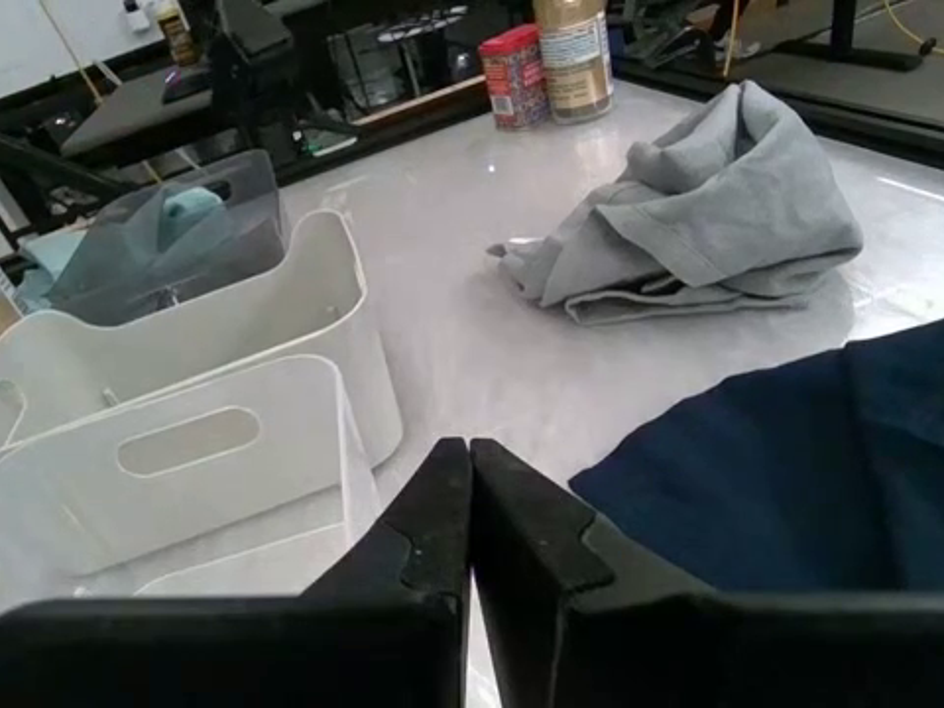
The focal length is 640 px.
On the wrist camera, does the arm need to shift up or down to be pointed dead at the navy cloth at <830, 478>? Go down.
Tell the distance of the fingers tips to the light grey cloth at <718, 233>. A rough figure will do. 244 mm.
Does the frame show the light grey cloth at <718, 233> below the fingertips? No.
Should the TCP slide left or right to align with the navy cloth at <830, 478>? Hmm, right.
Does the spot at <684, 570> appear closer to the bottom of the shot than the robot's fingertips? Yes.
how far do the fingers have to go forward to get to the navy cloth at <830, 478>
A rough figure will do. About 87 mm, forward only.
